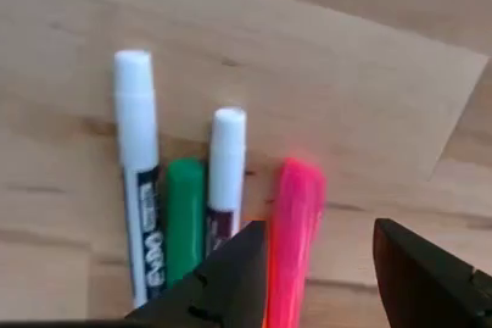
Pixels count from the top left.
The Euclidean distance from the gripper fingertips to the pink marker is two centimetres.
